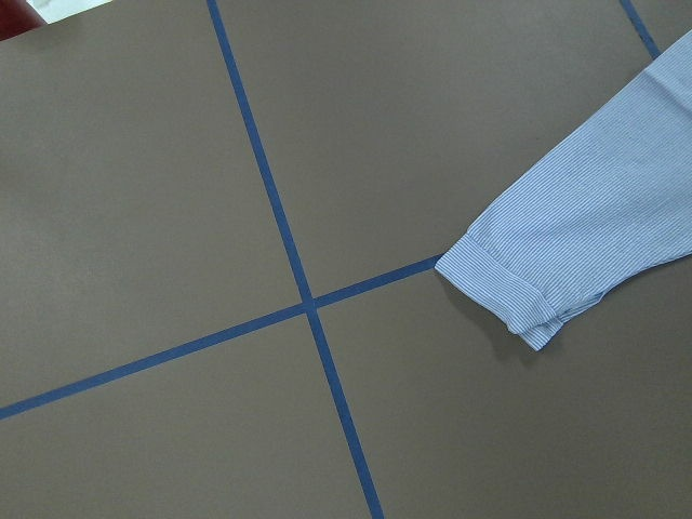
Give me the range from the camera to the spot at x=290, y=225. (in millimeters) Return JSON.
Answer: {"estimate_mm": 479}
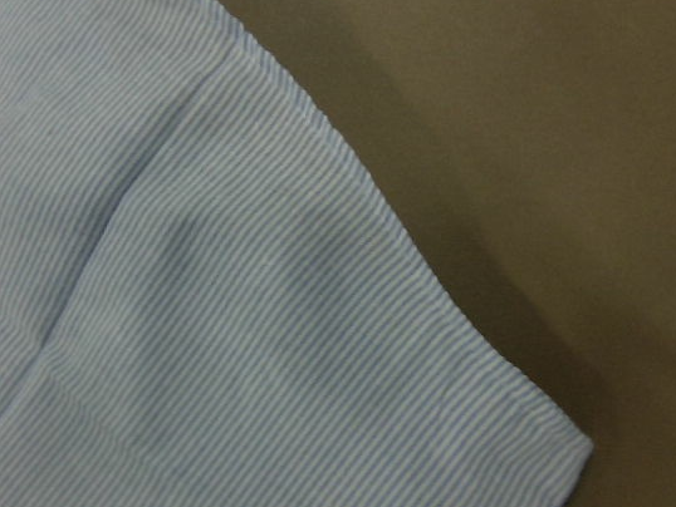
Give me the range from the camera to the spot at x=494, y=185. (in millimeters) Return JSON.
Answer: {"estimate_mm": 168}
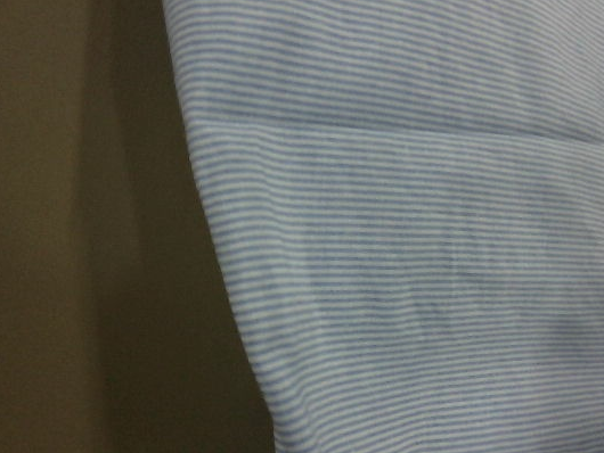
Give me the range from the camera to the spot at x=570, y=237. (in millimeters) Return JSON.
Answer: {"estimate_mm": 223}
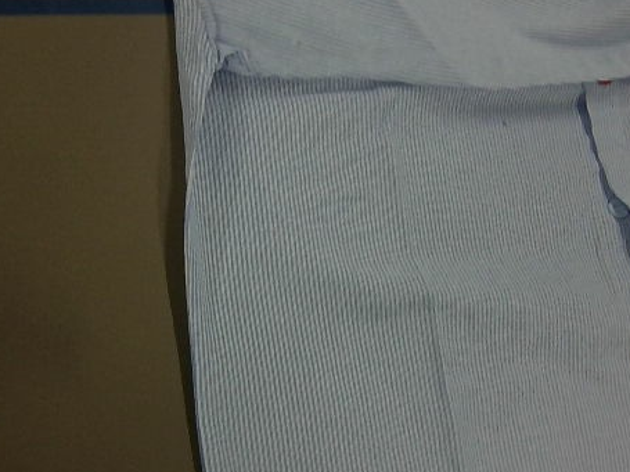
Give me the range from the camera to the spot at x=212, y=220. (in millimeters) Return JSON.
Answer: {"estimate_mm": 320}
